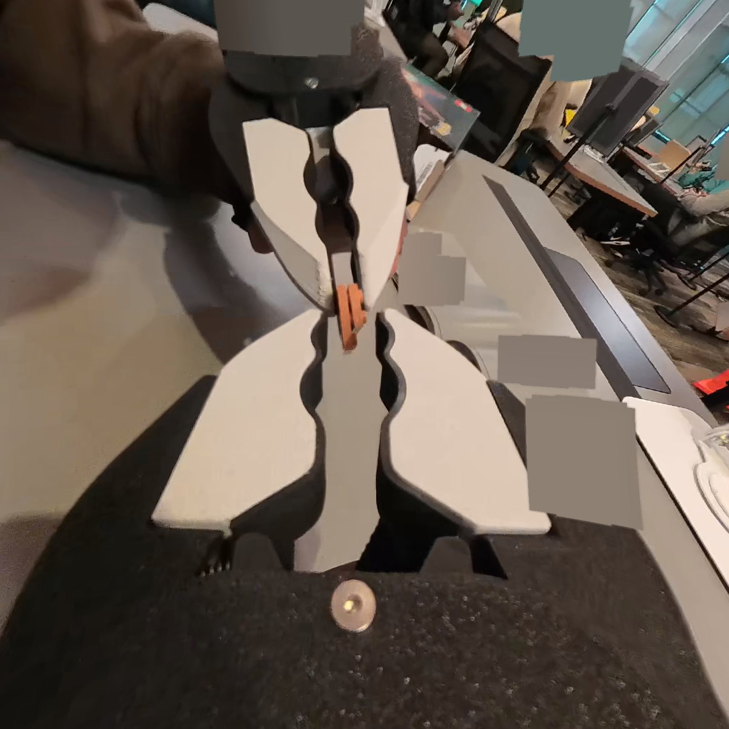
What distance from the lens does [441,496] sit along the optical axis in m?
0.07

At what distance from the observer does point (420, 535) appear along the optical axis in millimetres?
75

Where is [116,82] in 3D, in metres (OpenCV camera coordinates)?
(-0.164, -0.187, 0.234)

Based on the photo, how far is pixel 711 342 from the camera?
3.71m

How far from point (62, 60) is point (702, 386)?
3733 millimetres

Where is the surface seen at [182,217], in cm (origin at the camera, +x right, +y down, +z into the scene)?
(-14.1, -11.6, 28.4)

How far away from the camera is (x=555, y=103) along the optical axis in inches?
78.02

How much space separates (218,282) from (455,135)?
0.39m

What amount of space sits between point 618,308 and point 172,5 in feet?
6.39

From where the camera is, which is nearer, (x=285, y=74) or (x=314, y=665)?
(x=314, y=665)

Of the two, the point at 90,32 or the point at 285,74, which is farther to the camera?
the point at 90,32

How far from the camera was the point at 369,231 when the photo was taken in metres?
0.15

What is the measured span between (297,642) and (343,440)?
0.627ft

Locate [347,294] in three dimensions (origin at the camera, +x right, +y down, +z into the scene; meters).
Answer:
(-0.006, -0.027, 0.139)

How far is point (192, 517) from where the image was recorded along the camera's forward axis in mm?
65

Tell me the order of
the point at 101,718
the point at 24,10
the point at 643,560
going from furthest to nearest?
the point at 24,10 > the point at 643,560 > the point at 101,718

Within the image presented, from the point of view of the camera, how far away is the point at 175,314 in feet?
0.77

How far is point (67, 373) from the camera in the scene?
0.19m

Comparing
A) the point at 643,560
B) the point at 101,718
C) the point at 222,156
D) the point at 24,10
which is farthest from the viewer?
the point at 24,10

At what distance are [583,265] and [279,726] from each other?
73.5cm

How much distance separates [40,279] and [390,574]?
0.825 ft

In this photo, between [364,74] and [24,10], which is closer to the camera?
[364,74]

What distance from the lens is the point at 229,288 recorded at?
0.27 m
